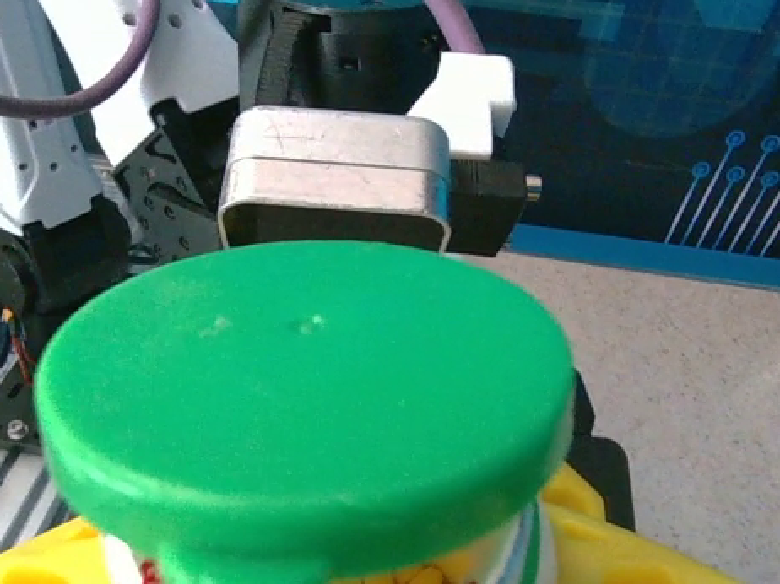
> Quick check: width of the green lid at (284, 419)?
4.4 centimetres
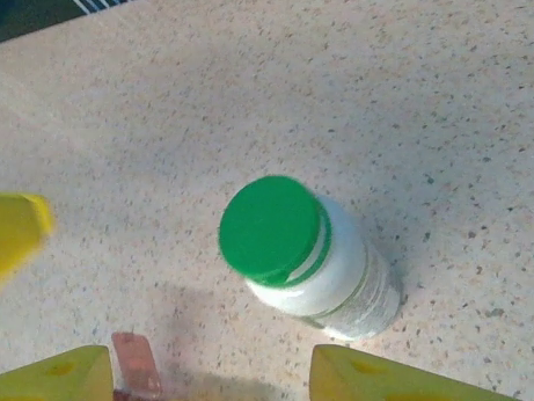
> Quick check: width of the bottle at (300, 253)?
4.5 centimetres
